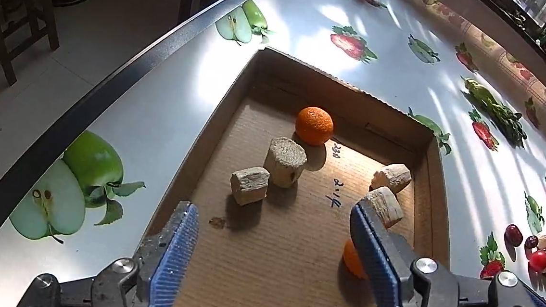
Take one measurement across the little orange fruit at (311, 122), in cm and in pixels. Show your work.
Physical span ≈ 3.4 cm
Opposite edges: (300, 111), (328, 139)
Span in pixels = √((328 - 300)² + (139 - 111)²) = 40 px
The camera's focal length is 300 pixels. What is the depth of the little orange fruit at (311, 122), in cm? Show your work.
Depth = focal length × physical span / span in pixels = 300 × 3.4 / 40 = 25.5 cm
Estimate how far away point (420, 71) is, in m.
0.440
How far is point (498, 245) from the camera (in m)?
0.263
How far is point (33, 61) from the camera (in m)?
1.055
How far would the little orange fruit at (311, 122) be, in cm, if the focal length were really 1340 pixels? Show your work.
Depth = focal length × physical span / span in pixels = 1340 × 3.4 / 40 = 113.9 cm
